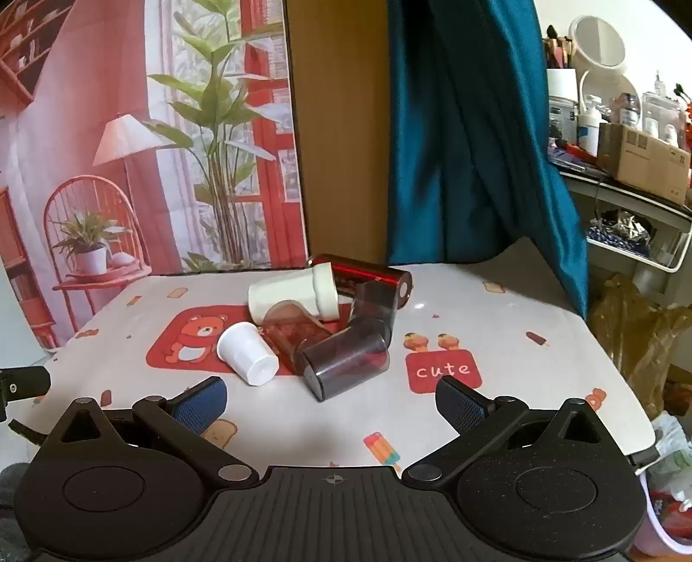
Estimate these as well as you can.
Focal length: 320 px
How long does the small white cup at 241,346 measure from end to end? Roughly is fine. 3 inches.
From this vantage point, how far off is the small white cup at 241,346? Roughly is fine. About 15 inches.
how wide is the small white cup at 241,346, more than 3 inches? No
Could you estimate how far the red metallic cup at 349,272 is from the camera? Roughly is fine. About 21 inches from the camera.
